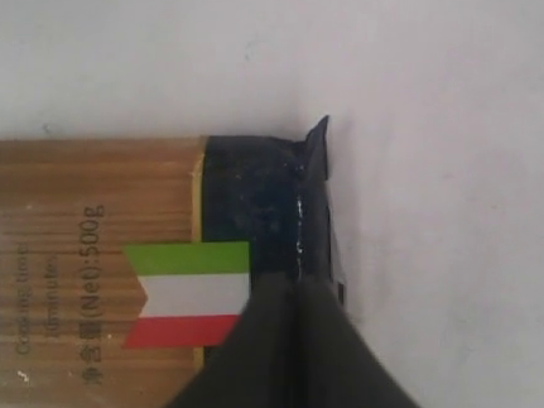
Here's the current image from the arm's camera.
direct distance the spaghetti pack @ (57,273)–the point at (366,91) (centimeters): 10.6
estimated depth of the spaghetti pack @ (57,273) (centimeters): 17.9
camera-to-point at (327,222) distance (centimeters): 18.6
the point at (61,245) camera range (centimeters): 17.9
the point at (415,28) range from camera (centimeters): 19.2
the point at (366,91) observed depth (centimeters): 19.5
